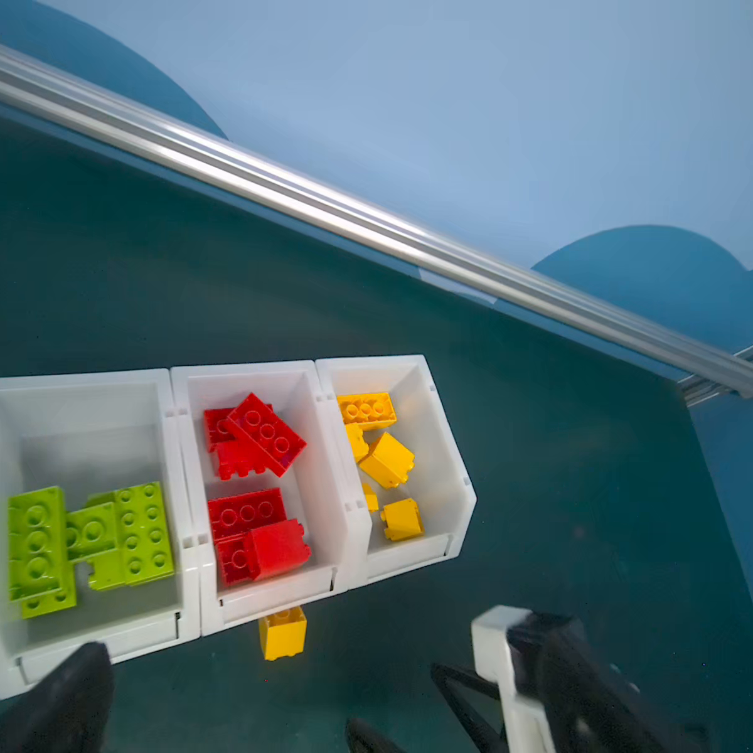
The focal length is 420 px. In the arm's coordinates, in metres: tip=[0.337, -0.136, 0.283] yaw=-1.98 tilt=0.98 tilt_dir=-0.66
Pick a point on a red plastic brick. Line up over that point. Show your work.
Red plastic brick: at (255, 425)
Spot straight below the gripper: (187, 647)
Error right in the picture ≈ 0.027 m
Error up in the picture ≈ 0.149 m
Picture right, in the arm's axes = (cos(yaw), sin(yaw)) = (cos(-1.98), sin(-1.98)) = (-0.398, -0.917)
Picture up, in the arm's axes = (-sin(yaw), cos(yaw)) = (0.917, -0.398)
Move = error right × picture right + error up × picture up = 0.027 × (-0.398, -0.917) + 0.149 × (0.917, -0.398) = (0.126, -0.084) m
Target = tip + move = (0.337, -0.136) + (0.126, -0.084) = (0.463, -0.220) m
Length of the move = √(0.126² + (-0.084)²) = 0.151 m
Lined up to begin with (within 0.02 m)? 0.151 ≥ 0.02, so no
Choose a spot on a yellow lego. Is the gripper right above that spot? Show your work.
Yellow lego: at (284, 625)
Spot straight below the gripper: (187, 647)
Error right in the picture ≈ 0.065 m
Error up in the picture ≈ 0.013 m
Picture right, in the arm's axes = (cos(yaw), sin(yaw)) = (cos(-1.98), sin(-1.98)) = (-0.398, -0.917)
Picture up, in the arm's axes = (-sin(yaw), cos(yaw)) = (0.917, -0.398)
Move = error right × picture right + error up × picture up = 0.065 × (-0.398, -0.917) + 0.013 × (0.917, -0.398) = (-0.014, -0.065) m
Target = tip + move = (0.337, -0.136) + (-0.014, -0.065) = (0.323, -0.201) m
Length of the move = √((-0.014)² + (-0.065)²) = 0.066 m
Lined up (within 0.02 m)? 0.066 ≥ 0.02, so no
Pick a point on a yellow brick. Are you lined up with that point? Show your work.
Yellow brick: at (401, 513)
Spot straight below the gripper: (187, 647)
Error right in the picture ≈ 0.176 m
Error up in the picture ≈ 0.101 m
Picture right, in the arm's axes = (cos(yaw), sin(yaw)) = (cos(-1.98), sin(-1.98)) = (-0.398, -0.917)
Picture up, in the arm's axes = (-sin(yaw), cos(yaw)) = (0.917, -0.398)
Move = error right × picture right + error up × picture up = 0.176 × (-0.398, -0.917) + 0.101 × (0.917, -0.398) = (0.023, -0.202) m
Target = tip + move = (0.337, -0.136) + (0.023, -0.202) = (0.360, -0.338) m
Length of the move = √(0.023² + (-0.202)²) = 0.203 m
Lined up (within 0.02 m)? 0.203 ≥ 0.02, so no
